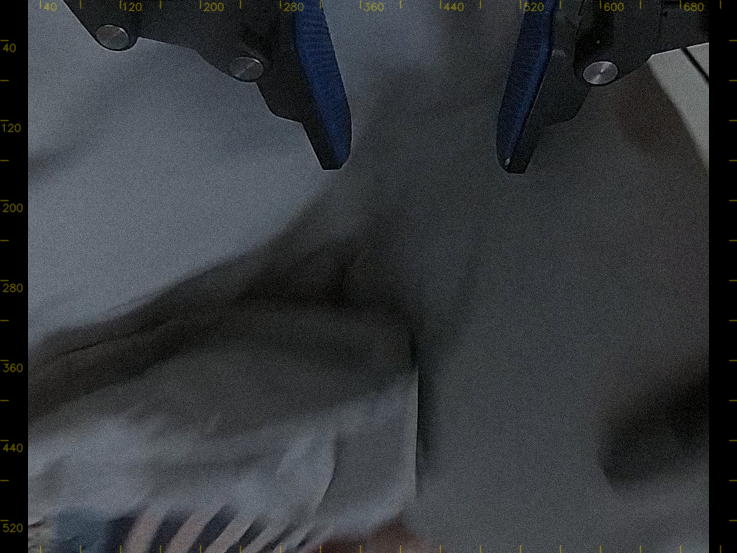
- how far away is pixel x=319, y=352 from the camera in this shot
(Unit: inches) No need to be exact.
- The depth of pixel x=319, y=352 is 7 inches.
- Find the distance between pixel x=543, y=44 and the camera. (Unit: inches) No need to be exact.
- The camera sees pixel x=543, y=44 at a depth of 3 inches.
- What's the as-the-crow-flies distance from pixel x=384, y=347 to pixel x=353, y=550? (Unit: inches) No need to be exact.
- Measured point to point, pixel x=384, y=347 and pixel x=353, y=550 are 31 inches apart.
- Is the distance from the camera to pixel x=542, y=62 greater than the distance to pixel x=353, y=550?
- No
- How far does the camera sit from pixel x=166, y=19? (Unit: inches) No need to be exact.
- As far as I can tell, pixel x=166, y=19 is 3 inches from the camera.
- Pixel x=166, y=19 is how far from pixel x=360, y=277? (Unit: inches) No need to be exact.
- In the real scene, pixel x=360, y=277 and pixel x=166, y=19 are separated by 5 inches, point to point.
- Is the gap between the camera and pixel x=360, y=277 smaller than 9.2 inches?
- Yes
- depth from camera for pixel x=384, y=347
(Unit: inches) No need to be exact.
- In camera coordinates, pixel x=384, y=347 has a depth of 7 inches.
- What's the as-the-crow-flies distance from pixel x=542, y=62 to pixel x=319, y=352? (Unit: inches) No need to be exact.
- A straight line from pixel x=542, y=62 to pixel x=319, y=352 would be 5 inches long.
